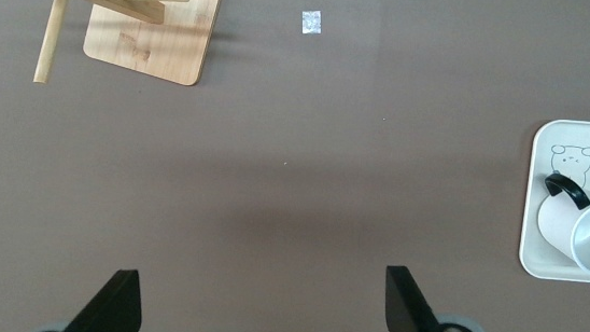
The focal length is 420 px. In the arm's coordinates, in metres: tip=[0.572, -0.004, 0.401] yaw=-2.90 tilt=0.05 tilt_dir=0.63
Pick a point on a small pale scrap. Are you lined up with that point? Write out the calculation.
Small pale scrap: pixel (311, 17)
Going straight down, the gripper lands at: (298, 133)
Offset right in the image ≈ 0.020 m
Offset up in the image ≈ 0.155 m
Image right, in the arm's axes = (cos(yaw), sin(yaw)) = (cos(-2.90), sin(-2.90)) = (-0.971, -0.239)
Image up, in the arm's axes = (-sin(yaw), cos(yaw)) = (0.239, -0.971)
Move = offset right × image right + offset up × image up = 0.020 × (-0.971, -0.239) + 0.155 × (0.239, -0.971) = (0.018, -0.155) m
Target = tip + move = (0.572, -0.004) + (0.018, -0.155) = (0.590, -0.159) m
Length of the move = √(0.018² + (-0.155)²) = 0.156 m
Lined up (within 0.02 m)? 0.156 ≥ 0.02, so no
